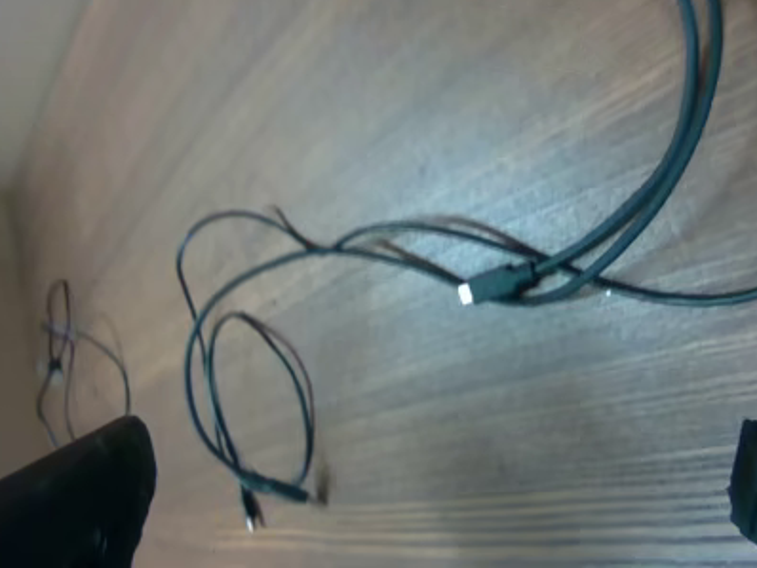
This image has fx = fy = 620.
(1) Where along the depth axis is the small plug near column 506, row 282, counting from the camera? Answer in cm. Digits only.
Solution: 25.7
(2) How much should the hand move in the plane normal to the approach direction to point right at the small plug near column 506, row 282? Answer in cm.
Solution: 2.2 right / 5.7 down
